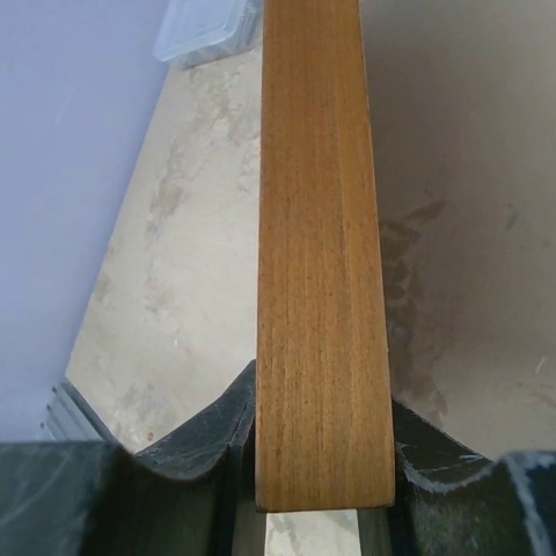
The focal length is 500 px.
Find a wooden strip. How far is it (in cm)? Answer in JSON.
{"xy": [323, 373], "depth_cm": 8.7}
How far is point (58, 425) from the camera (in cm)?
73.6
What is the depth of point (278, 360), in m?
0.088
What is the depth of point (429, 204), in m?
0.364
